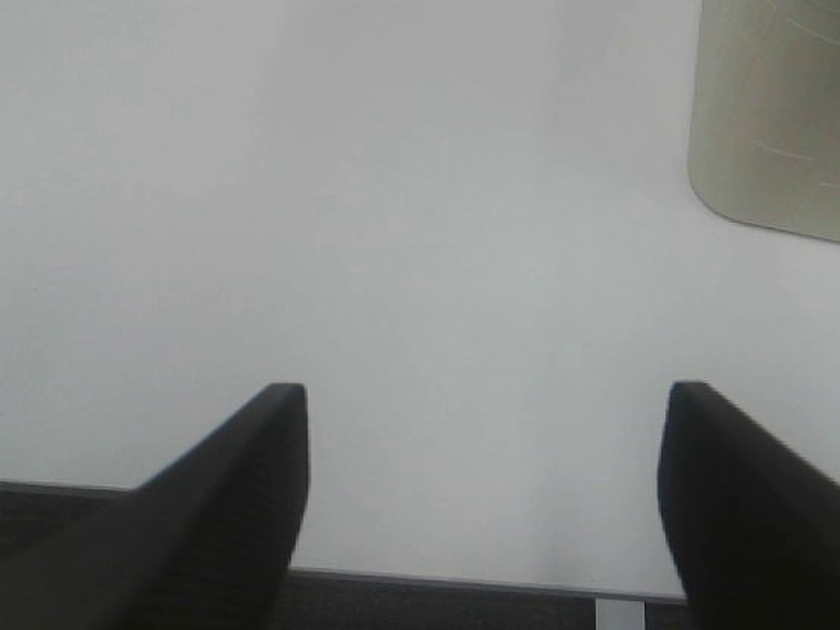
To be level with the beige container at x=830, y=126, the gripper must still advance 20.3 centimeters.
The left-right offset of the beige container with respect to the end effector is 14.5 centimeters to the right.
The end-effector-frame vertical offset from the gripper line to the beige container comes out to 0.5 centimeters up.
